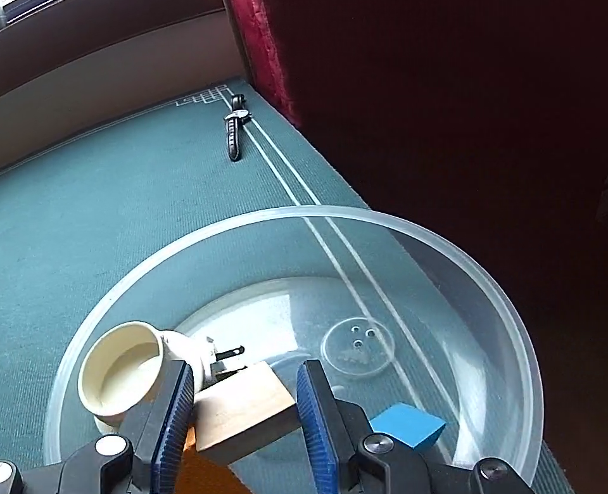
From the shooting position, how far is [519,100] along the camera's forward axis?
1.740 ft

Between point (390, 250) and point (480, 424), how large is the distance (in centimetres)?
12.5

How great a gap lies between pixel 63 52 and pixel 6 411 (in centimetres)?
58.0

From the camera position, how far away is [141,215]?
32.5 cm

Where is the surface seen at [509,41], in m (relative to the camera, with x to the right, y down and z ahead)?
(0.318, -0.306, 0.468)

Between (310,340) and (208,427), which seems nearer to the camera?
(208,427)

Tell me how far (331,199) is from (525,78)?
1.534 ft

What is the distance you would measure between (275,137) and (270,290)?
21.6 cm

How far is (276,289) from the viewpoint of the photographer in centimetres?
23.7

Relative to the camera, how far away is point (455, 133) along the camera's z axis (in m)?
0.52

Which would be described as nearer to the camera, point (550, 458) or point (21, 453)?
point (550, 458)

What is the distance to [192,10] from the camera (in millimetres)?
545

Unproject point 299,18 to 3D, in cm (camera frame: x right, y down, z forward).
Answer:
(0.4, -25.4, 38.0)

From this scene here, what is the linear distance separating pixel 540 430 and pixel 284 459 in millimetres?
111

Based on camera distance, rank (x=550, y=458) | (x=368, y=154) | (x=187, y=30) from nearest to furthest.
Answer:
(x=550, y=458)
(x=368, y=154)
(x=187, y=30)

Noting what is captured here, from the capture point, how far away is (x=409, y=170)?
1.729 ft

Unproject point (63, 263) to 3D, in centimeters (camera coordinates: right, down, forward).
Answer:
(-20.5, 1.2, 28.7)

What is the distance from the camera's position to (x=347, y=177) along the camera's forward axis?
50.2 cm

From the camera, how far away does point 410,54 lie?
1.419 feet

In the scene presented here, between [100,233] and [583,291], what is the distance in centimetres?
121.2

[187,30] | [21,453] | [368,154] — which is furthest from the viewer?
[187,30]

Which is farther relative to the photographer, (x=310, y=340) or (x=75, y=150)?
(x=75, y=150)

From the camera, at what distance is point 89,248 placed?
0.975 feet
